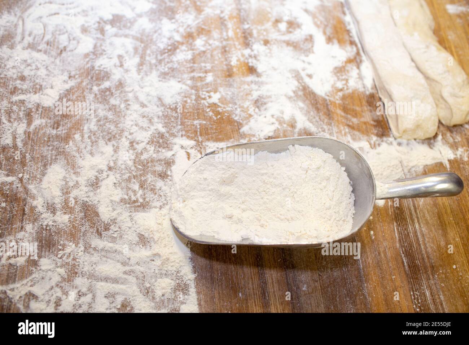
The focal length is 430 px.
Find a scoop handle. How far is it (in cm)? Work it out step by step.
Position in the image: (421, 186)
Edge pixels: (376, 191), (463, 183)
Span in the image = sqrt((463 - 376)^2 + (191 - 183)^2) = 87 px
Real span ≈ 8.8 cm
Distance = focal length * real span / span in the image = 430 * 8.8 / 87 = 43.5 cm
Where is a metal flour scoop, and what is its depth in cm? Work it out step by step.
Position in the image: (356, 179)
Edge pixels: (173, 226), (461, 181)
Span in the image = sqrt((461 - 173)^2 + (226 - 181)^2) = 291 px
Real span ≈ 29.8 cm
Distance = focal length * real span / span in the image = 430 * 29.8 / 291 = 44.0 cm
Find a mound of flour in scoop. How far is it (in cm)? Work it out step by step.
Position in the image: (265, 197)
Edge pixels: (172, 198), (353, 197)
Span in the image = sqrt((353 - 172)^2 + (198 - 197)^2) = 181 px
Real span ≈ 18.5 cm
Distance = focal length * real span / span in the image = 430 * 18.5 / 181 = 44.0 cm
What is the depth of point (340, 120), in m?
0.537
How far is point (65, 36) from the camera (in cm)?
55.2
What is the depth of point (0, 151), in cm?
48.0
